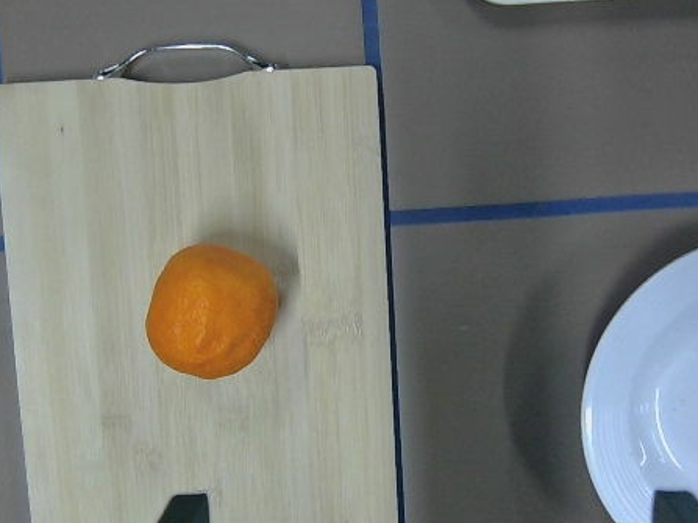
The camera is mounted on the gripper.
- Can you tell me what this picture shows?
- It shows a top-down view of an orange fruit on a wooden cutting board with a metal handle, beside a white plate on a grey-brown surface marked with blue lines.
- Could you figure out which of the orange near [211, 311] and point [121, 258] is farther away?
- point [121, 258]
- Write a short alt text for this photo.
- An orange fruit rests on a light wooden cutting board, with part of a white plate to the right.
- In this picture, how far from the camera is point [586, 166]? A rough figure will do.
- 46 centimeters
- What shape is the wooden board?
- The wooden board is roughly rectangular.
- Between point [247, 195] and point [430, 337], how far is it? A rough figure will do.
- 15 centimeters
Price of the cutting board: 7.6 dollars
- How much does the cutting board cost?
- The cutting board costs 7.6 dollars.
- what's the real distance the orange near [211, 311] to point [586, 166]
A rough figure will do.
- 25 centimeters
